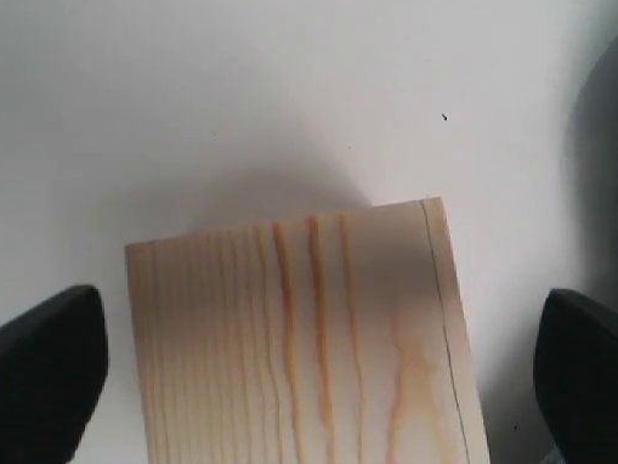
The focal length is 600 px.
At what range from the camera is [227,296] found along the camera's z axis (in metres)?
0.144

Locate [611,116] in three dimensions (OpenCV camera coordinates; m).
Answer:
(0.121, -0.047, 0.238)

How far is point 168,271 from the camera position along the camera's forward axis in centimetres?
14.4

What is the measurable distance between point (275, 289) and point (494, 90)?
0.458ft

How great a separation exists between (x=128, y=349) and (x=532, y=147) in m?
0.171

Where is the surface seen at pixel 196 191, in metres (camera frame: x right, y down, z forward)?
(-0.042, -0.015, 0.222)

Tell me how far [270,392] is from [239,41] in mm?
138

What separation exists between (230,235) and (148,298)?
0.024 metres

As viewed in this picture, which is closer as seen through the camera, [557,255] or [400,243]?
[400,243]

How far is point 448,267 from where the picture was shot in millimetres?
150

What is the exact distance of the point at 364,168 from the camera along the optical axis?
22.8 cm

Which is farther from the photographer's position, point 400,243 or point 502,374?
point 502,374

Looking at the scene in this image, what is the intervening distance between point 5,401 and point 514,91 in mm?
208

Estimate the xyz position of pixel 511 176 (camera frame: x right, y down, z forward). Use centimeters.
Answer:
(7.9, -2.2, 23.3)

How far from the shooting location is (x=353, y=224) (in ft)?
0.483

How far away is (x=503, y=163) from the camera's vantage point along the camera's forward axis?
0.233 meters

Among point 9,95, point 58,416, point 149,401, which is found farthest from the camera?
point 9,95

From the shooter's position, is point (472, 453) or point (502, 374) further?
point (502, 374)

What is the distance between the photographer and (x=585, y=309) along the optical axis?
10.6 centimetres

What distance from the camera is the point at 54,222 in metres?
0.217

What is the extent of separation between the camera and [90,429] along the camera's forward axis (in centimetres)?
21.6

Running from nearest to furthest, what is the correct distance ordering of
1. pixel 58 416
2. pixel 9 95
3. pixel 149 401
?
pixel 58 416, pixel 149 401, pixel 9 95

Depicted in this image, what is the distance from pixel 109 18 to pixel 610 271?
0.214 meters
